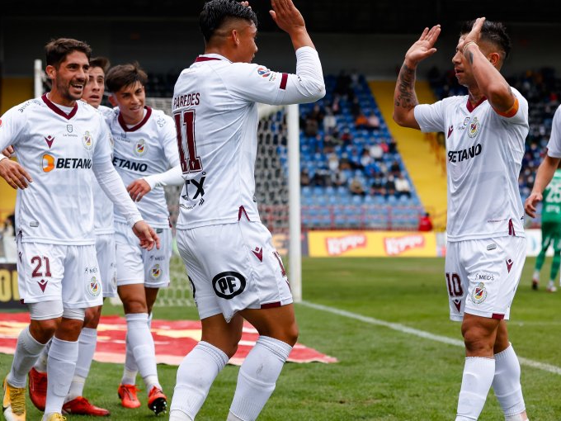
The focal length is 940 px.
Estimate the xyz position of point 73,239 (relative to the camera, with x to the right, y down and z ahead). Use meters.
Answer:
(-1.21, 0.17, 5.50)

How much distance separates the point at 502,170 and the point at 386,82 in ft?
124

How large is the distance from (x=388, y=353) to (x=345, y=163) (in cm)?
2767

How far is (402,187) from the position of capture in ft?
117

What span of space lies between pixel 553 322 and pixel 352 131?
27.7 metres

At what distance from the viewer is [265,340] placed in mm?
4442

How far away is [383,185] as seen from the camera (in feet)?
117

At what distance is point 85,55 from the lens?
5626 mm

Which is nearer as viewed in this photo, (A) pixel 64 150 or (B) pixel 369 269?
(A) pixel 64 150

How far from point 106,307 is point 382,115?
27889 millimetres

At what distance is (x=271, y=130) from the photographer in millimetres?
16846

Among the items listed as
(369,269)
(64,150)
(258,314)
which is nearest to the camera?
(258,314)

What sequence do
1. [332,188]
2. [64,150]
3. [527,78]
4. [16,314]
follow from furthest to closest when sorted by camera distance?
[527,78] → [332,188] → [16,314] → [64,150]

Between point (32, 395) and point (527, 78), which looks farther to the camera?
point (527, 78)

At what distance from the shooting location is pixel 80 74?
556 cm

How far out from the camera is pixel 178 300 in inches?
585

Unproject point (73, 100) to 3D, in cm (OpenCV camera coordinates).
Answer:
(-123, -66, 562)

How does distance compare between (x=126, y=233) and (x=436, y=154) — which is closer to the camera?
(x=126, y=233)

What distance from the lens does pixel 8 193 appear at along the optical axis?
119ft

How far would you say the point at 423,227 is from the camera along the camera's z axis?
31.2 metres

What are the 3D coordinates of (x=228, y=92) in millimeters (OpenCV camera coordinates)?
(-245, -555, 4417)

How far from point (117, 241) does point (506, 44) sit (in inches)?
124

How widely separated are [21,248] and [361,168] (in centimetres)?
3158
